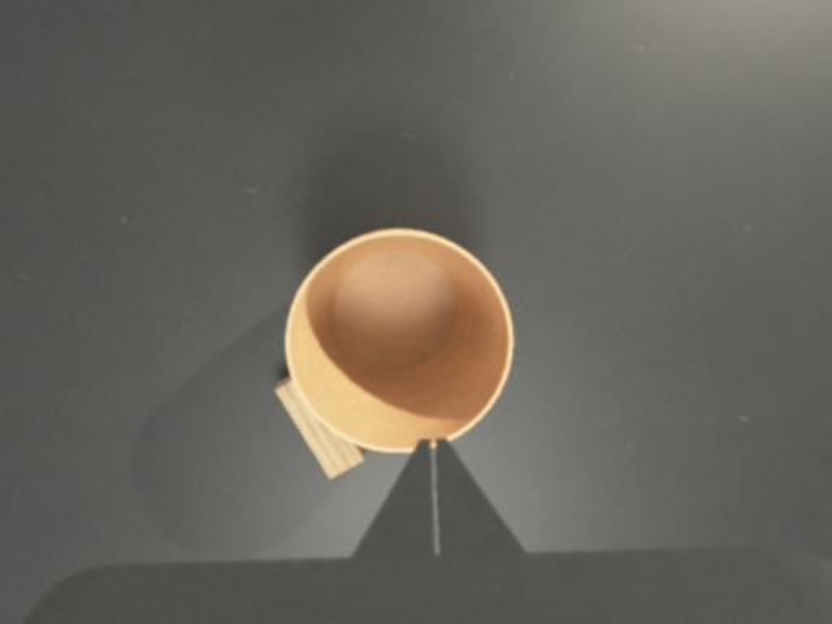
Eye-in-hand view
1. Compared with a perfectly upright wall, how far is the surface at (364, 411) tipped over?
approximately 6 deg
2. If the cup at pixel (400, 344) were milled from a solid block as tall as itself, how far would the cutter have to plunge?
approximately 7 centimeters
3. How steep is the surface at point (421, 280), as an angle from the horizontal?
approximately 0 deg
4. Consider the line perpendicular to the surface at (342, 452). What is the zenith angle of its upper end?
approximately 0 deg
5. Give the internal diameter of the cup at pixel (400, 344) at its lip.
approximately 8 centimeters
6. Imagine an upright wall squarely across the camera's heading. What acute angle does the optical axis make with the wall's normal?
approximately 80 deg
